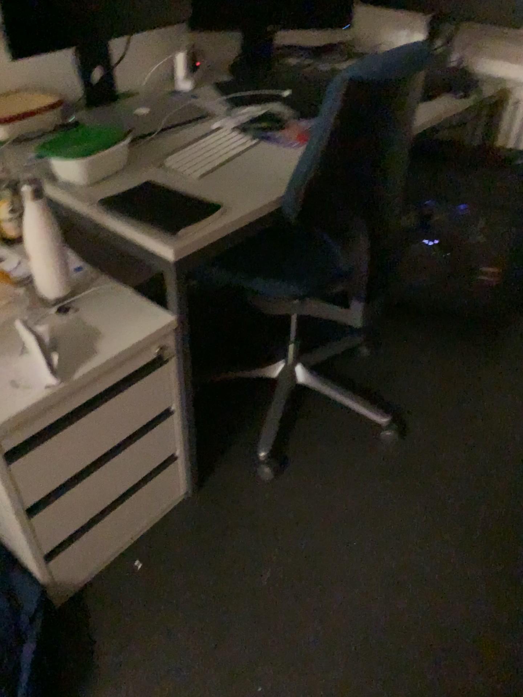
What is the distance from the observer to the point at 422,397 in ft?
6.15

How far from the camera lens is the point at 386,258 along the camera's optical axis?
4.87ft

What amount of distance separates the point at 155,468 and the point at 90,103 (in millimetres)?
983

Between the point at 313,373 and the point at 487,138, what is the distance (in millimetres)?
1089

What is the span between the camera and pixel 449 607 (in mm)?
1349

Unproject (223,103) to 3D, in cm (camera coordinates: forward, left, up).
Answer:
(170, 11, 69)

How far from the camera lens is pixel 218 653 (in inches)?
49.5

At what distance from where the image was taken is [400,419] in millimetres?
1795

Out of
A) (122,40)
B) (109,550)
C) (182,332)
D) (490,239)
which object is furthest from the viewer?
(490,239)

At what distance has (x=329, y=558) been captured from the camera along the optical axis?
1.44 m

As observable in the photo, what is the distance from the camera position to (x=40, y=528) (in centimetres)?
119

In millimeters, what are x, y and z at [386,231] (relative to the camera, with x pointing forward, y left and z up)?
(1358, -295, 256)

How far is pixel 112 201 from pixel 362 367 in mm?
1070

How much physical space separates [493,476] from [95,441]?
1.11 metres

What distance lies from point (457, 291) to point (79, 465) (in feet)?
5.18

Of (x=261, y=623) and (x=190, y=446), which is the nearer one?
(x=261, y=623)

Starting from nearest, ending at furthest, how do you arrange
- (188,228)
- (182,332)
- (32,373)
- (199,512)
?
(32,373), (188,228), (182,332), (199,512)

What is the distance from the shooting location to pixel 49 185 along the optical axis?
4.10 feet

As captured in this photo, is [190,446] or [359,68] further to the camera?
[190,446]

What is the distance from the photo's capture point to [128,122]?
1.47 m

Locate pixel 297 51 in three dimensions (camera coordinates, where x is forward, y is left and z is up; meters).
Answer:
(2.19, -0.14, 1.09)

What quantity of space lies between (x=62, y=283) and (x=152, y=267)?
18 centimetres

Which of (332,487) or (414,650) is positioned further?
(332,487)
